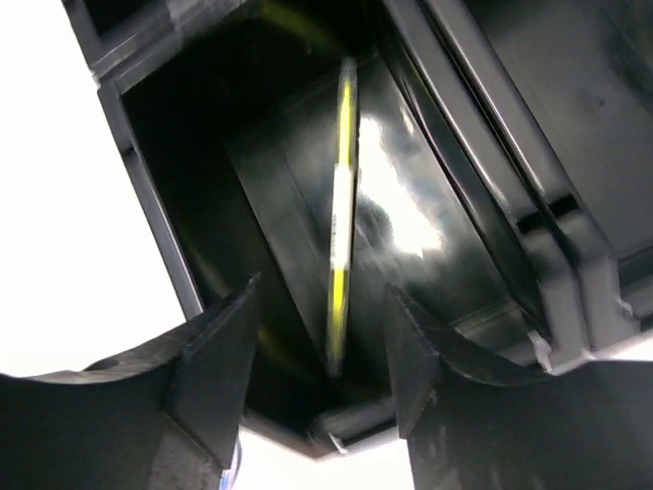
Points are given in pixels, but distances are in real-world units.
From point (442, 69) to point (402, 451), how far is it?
169mm

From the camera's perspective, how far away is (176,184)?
0.518 ft

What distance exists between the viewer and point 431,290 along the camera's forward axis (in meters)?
0.189

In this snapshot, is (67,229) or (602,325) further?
(67,229)

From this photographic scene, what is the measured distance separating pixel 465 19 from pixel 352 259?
0.115m

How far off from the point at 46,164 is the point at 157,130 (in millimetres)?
152

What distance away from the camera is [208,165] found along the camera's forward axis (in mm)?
191

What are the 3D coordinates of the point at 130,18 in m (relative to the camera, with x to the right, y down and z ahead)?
(-0.076, -0.083, 0.147)

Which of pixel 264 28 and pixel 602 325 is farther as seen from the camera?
pixel 264 28

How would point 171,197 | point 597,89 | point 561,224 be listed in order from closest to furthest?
point 561,224
point 171,197
point 597,89

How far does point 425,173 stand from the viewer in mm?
191

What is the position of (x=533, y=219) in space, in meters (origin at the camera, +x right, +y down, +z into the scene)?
(0.056, -0.006, 0.113)

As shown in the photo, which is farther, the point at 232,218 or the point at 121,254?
the point at 121,254

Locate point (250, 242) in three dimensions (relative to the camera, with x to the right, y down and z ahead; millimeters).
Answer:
(-41, 0, 195)

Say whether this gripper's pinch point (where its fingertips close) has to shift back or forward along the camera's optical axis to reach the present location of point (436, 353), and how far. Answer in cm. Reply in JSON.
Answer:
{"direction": "back", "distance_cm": 6.7}

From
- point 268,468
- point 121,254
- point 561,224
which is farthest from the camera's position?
point 121,254

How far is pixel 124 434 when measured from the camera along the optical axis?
60mm

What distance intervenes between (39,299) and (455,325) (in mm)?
258

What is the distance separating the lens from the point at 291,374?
172mm

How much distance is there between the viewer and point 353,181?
199 mm

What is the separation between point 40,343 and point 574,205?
0.305 metres

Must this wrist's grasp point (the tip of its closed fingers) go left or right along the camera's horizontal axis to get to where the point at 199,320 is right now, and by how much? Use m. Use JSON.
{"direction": "left", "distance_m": 0.030}

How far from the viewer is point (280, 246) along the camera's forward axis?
210 millimetres

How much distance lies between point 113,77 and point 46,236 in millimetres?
162

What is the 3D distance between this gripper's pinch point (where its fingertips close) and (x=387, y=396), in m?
0.048

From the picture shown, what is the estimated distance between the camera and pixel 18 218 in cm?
26.4

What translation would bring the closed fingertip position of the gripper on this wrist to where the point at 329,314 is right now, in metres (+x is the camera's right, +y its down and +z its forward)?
(0.003, 0.017, 0.051)
